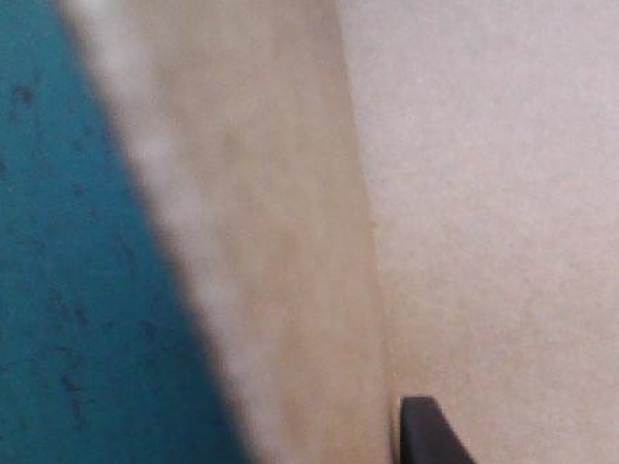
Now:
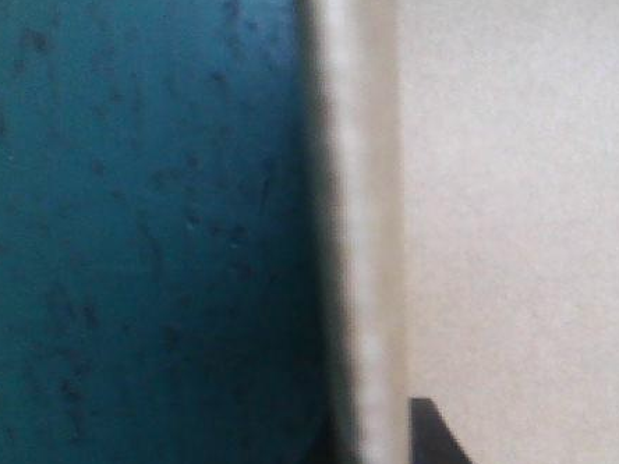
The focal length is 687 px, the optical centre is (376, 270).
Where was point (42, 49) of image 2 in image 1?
[28, 100]
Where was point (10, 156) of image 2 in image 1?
[9, 188]
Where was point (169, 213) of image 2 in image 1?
[138, 224]
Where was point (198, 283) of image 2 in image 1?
[167, 281]
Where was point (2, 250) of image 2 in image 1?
[7, 266]
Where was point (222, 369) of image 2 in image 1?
[193, 356]
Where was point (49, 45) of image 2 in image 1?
[34, 96]
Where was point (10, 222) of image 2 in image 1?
[12, 242]
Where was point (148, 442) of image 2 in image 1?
[137, 424]
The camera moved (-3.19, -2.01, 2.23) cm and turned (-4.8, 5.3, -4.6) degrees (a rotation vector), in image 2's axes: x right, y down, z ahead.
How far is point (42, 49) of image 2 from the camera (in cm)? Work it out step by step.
Same point in image 1: (28, 100)
Lens distortion: small
With the camera's turn undone = (28, 100) rotated by (4.8, -5.3, 4.6) degrees = (-48, -6)
Disparity in x = -48 - 42 = -90 px
Pixels from centre = -48 - 376 = -424 px
Depth = (focal length * move right - pixels from centre * move ahead) / disparity = (687 * (-3.19) - (-424) * 2.23) / (-90) = (-2191.53 - (-945.52)) / (-90) = -1246.01 / (-90) = 13.8 cm
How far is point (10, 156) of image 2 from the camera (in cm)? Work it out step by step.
Same point in image 1: (9, 188)
Lens distortion: small
With the camera's turn undone = (9, 188) rotated by (4.8, -5.3, 4.6) degrees = (-73, 88)
Disparity in x = -73 - 10 = -83 px
Pixels from centre = -73 - 376 = -449 px
Depth = (focal length * move right - pixels from centre * move ahead) / disparity = (687 * (-3.19) - (-449) * 2.23) / (-83) = (-2191.53 - (-1001.27)) / (-83) = -1190.26 / (-83) = 14.3 cm
